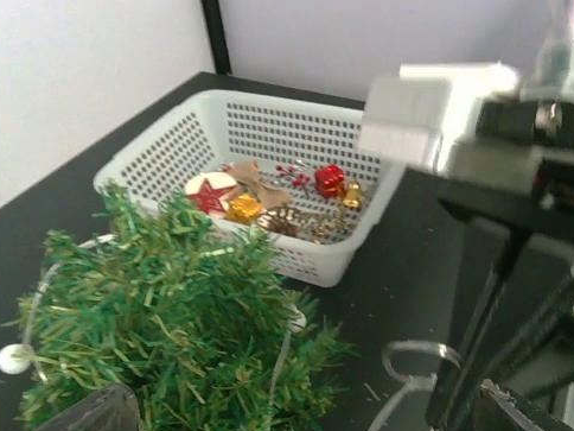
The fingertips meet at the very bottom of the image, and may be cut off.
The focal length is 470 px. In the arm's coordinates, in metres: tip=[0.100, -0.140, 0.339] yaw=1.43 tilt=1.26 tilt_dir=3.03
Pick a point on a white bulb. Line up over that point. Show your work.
White bulb: at (11, 365)
Spot straight below the gripper: below the picture
Offset right in the picture ~ -0.168 m
Offset up in the picture ~ 0.086 m
Picture right, in the arm's axes = (cos(yaw), sin(yaw)) = (cos(1.43), sin(1.43)) = (0.140, 0.990)
Picture up, in the arm's axes = (-sin(yaw), cos(yaw)) = (-0.990, 0.140)
Move = offset right * picture right + offset up * picture up = -0.168 * (0.140, 0.990) + 0.086 * (-0.990, 0.140) = (-0.109, -0.154) m
Target = tip + move = (0.100, -0.140) + (-0.109, -0.154) = (-0.009, -0.294) m
Distance to move = sqrt((-0.109)**2 + (-0.154)**2) = 0.189 m
Lined up before the move (within 0.02 m)? 0.189 >= 0.02, so no
